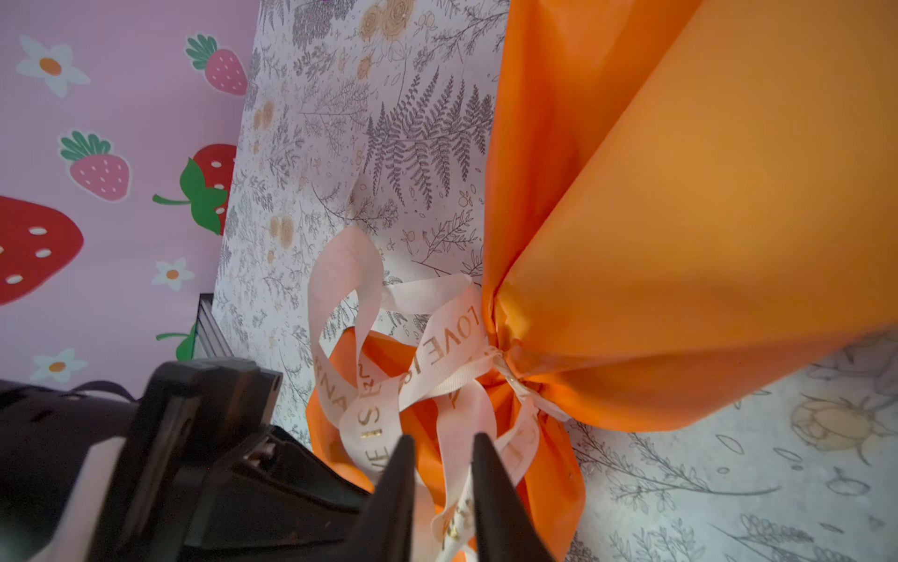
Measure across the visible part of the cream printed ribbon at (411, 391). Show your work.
Real size ≈ 7.5 cm
Opposite edges: (341, 442), (487, 339)
Size in the image = √((487 - 341)² + (442 - 339)²) = 179 px
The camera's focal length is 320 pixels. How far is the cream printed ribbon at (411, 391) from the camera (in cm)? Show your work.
Distance from the camera = focal length × real size / size in the image = 320 × 7.5 / 179 = 13.4 cm
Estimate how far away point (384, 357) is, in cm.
16.4
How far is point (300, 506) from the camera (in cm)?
11.8
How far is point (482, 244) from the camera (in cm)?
21.2
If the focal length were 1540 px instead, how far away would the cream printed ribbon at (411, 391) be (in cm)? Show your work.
Distance from the camera = focal length × real size / size in the image = 1540 × 7.5 / 179 = 64.5 cm
